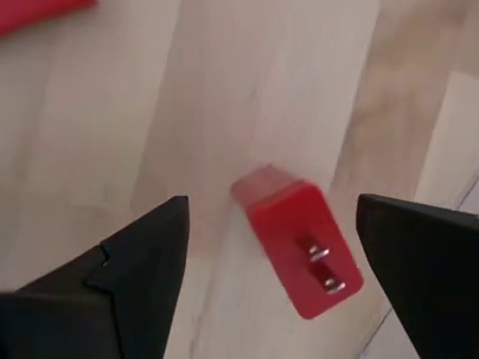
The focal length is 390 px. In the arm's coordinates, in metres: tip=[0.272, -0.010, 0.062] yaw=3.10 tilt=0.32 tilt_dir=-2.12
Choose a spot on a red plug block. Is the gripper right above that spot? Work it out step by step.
Red plug block: at (293, 237)
Spot straight below the gripper: (258, 195)
Error right in the image ~ 0.011 m
Error up in the image ~ -0.014 m
Image right, in the arm's axes = (cos(yaw), sin(yaw)) = (cos(3.10), sin(3.10)) = (-0.999, 0.042)
Image up, in the arm's axes = (-sin(yaw), cos(yaw)) = (-0.042, -0.999)
Move = error right * image right + error up * image up = 0.011 * (-0.999, 0.042) + (-0.014) * (-0.042, -0.999) = (-0.010, 0.014) m
Goal = tip + move = (0.272, -0.010) + (-0.010, 0.014) = (0.262, 0.004) m
Distance to move = sqrt((-0.010)**2 + 0.014**2) = 0.017 m
Lined up (within 0.02 m)? 0.017 < 0.02, so yes
